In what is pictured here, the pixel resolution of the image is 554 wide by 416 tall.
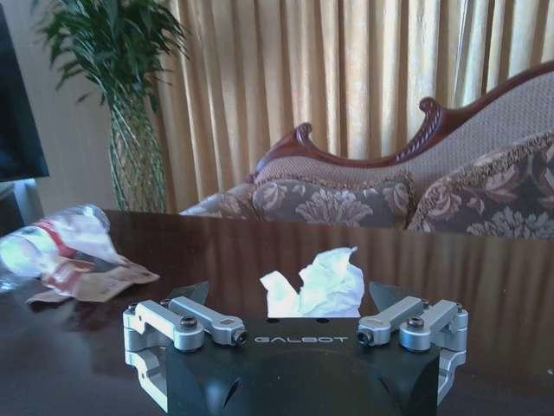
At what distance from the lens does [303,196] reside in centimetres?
146.5

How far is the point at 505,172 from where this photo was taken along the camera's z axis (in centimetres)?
115.1

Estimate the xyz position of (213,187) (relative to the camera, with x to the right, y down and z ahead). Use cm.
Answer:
(-46.6, -17.4, 262.9)

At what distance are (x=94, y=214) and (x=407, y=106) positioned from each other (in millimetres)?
1896

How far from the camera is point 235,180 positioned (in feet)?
8.327

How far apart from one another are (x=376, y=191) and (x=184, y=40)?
1.804 m

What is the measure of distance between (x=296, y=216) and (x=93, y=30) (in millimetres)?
1369

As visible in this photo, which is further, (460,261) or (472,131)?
(472,131)

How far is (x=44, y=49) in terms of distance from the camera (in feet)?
7.365

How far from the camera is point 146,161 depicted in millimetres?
1961

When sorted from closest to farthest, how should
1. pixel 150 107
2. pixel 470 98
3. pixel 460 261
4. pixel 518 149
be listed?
pixel 460 261
pixel 518 149
pixel 470 98
pixel 150 107

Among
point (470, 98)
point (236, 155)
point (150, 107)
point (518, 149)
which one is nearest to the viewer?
point (518, 149)

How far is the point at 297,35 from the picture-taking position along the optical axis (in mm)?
2071

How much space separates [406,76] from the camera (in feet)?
6.259

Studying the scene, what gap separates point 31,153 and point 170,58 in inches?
43.78

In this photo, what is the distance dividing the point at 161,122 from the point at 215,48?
0.698 m

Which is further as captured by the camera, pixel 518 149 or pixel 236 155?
pixel 236 155

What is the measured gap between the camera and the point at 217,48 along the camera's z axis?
2290 millimetres

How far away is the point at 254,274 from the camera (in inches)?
14.29

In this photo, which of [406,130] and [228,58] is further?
[228,58]

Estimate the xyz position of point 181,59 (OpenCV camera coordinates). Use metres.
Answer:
(-0.657, -1.073, 2.399)

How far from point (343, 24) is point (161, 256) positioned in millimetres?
1974

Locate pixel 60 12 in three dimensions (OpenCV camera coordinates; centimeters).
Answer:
(-106.3, -98.3, 167.0)
